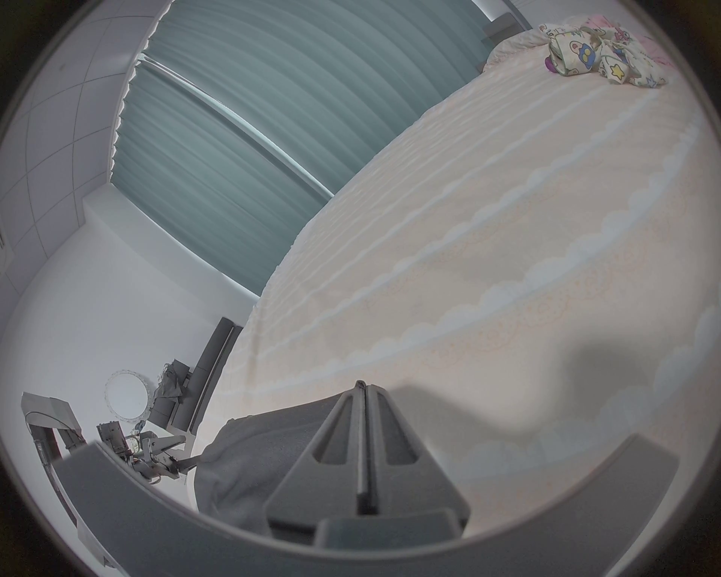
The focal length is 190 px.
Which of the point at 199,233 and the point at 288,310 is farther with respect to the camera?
the point at 199,233

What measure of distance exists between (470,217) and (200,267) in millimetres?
2526

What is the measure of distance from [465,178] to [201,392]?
2.19 meters

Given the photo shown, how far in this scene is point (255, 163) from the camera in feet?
4.08

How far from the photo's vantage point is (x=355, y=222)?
38.4 cm

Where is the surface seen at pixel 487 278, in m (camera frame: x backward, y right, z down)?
(-0.105, 0.078, -0.006)

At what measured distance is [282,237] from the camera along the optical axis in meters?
1.73

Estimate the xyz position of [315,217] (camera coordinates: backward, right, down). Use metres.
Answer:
(-1.112, -0.263, -0.427)

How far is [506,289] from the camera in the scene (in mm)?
92

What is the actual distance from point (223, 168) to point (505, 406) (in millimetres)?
1984

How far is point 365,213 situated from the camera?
1.221 ft

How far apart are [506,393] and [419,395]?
1.80 inches

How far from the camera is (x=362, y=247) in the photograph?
27.6 centimetres

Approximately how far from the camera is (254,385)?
286 millimetres

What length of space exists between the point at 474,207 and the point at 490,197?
1.7 cm

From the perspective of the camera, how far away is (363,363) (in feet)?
0.47

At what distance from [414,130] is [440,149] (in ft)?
1.60

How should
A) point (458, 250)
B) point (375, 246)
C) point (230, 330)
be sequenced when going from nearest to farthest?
point (458, 250)
point (375, 246)
point (230, 330)

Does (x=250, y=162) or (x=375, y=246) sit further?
(x=250, y=162)

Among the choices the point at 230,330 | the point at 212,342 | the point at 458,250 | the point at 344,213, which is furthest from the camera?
the point at 230,330

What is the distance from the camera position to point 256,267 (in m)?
1.96

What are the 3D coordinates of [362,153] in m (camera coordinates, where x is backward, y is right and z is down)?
(-1.198, 0.024, -0.954)

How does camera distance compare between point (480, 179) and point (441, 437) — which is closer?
point (441, 437)
